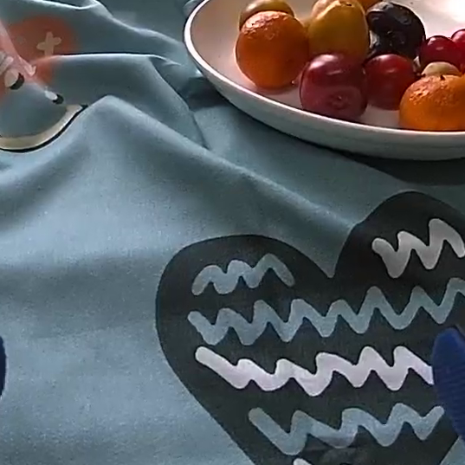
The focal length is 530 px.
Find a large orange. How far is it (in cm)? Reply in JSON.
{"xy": [271, 41], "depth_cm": 29.6}
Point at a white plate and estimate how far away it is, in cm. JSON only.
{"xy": [444, 10], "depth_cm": 39.7}
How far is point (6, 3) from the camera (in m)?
0.366
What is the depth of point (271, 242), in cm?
22.6
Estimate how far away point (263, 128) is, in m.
0.285
